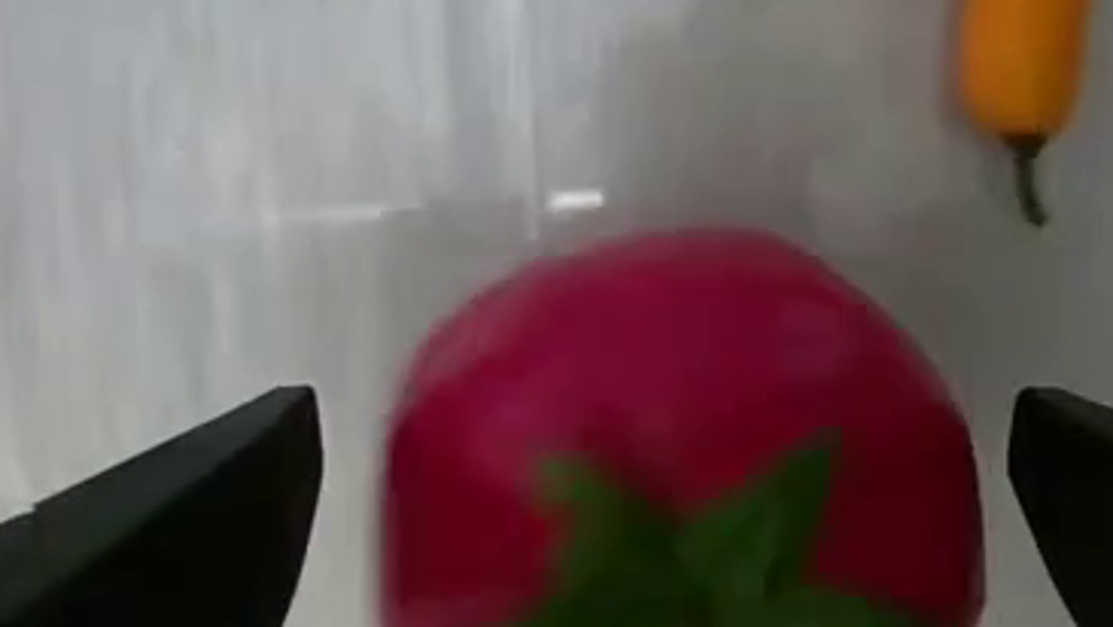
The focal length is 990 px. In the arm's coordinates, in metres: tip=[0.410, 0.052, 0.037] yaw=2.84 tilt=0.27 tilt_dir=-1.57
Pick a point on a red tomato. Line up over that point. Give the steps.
Red tomato: pixel (682, 525)
Going straight down, the gripper lands at: (673, 449)
Gap right in the image ≈ 0.001 m
Gap up in the image ≈ -0.001 m
Image right, in the arm's axes = (cos(yaw), sin(yaw)) = (cos(2.84), sin(2.84)) = (-0.955, 0.297)
Image up, in the arm's axes = (-sin(yaw), cos(yaw)) = (-0.297, -0.955)
Move = gap right · image right + gap up · image up = 0.001 · (-0.955, 0.297) + (-0.001) · (-0.297, -0.955) = (-0.001, 0.001) m
Goal = tip + move = (0.410, 0.052) + (-0.001, 0.001) = (0.409, 0.053) m
Length of the move = √((-0.001)² + 0.001²) = 0.001 m
Lined up to begin with (within 0.02 m)? 0.001 < 0.02, so yes
